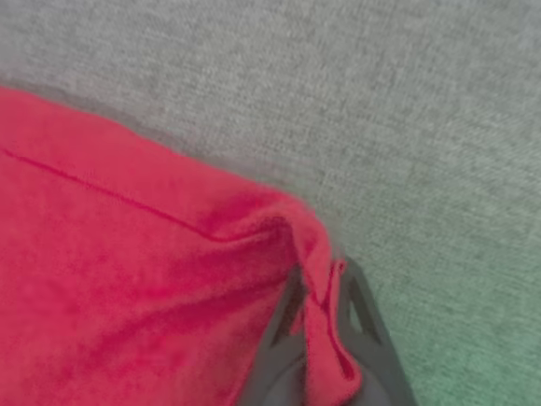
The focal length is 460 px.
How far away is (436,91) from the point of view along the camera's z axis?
0.111 meters

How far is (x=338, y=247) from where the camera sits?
0.361 ft

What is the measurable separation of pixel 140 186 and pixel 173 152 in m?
0.011

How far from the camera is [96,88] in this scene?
0.399 ft

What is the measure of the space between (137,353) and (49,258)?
0.030 meters

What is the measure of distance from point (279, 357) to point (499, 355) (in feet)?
0.202

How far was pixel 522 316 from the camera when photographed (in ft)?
0.342

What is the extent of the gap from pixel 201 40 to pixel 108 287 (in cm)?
6.4

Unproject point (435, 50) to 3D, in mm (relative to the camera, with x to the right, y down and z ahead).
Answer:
(41, -38, 112)

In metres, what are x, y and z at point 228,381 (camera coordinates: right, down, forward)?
(-0.009, 0.039, 0.103)

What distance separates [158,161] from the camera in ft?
0.354

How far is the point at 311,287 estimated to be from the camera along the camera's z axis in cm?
8.9

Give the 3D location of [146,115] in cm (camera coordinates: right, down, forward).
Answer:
(-3.1, -2.2, 11.9)

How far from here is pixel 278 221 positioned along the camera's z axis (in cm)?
10.1

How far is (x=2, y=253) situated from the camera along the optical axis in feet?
0.369

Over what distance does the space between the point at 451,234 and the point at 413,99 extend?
34 mm

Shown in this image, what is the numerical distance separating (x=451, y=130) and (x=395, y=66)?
0.021m

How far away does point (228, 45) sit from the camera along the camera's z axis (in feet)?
0.388
